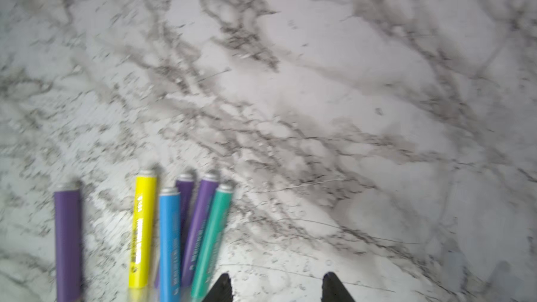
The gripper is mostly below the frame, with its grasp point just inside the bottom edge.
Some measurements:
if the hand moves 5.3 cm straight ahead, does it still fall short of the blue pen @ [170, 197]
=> yes
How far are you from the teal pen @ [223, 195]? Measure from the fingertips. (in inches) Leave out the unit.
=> 4.3
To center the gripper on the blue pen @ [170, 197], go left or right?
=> left
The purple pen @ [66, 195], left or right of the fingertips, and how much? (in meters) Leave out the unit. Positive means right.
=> -0.190
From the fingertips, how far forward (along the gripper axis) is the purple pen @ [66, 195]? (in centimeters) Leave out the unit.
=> 8.6
